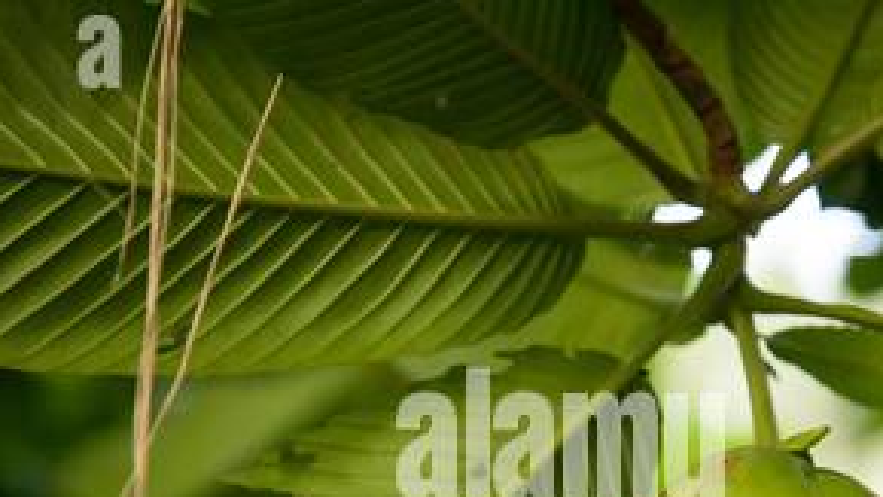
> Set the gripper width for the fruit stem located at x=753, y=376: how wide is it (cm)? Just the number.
0.7
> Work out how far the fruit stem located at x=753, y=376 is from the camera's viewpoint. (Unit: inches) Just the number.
38.8
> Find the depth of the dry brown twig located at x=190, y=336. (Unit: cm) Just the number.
93.6
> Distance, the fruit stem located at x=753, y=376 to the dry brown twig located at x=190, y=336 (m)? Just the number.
0.173
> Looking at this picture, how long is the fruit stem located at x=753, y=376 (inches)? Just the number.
1.8
